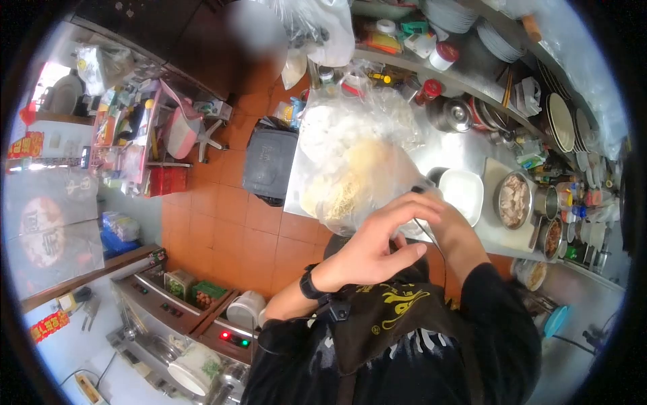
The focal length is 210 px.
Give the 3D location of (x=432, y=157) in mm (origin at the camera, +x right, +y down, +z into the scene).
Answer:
(418, -181, 694)

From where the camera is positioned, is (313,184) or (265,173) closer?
(313,184)

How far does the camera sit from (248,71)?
1423mm

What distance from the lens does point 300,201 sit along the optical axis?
71.0 cm

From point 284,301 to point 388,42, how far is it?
25.00 inches

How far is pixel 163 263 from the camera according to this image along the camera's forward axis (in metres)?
1.788

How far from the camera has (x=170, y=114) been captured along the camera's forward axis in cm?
127.2

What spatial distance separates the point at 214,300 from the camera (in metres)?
1.546

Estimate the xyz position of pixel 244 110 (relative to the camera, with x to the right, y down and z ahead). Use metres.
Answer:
(-0.656, -0.793, 1.538)

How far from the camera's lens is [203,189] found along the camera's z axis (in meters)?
1.676

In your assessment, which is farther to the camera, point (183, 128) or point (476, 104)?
point (183, 128)

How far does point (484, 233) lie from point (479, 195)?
0.242m

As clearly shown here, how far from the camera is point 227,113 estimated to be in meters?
1.458

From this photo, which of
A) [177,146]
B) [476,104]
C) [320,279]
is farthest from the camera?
[177,146]

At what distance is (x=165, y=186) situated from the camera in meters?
1.388

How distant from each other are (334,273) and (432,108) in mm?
853

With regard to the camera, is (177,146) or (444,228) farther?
(177,146)

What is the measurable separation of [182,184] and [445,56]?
78.87 inches

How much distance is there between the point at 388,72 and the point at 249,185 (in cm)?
85.9

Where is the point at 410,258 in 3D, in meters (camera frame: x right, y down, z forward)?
(0.094, 0.058, 0.203)

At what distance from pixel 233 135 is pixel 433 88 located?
150.8 cm

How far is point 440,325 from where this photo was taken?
7.79 inches

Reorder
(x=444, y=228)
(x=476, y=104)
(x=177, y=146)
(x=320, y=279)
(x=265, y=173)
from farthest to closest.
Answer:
(x=177, y=146) > (x=265, y=173) > (x=476, y=104) > (x=444, y=228) > (x=320, y=279)
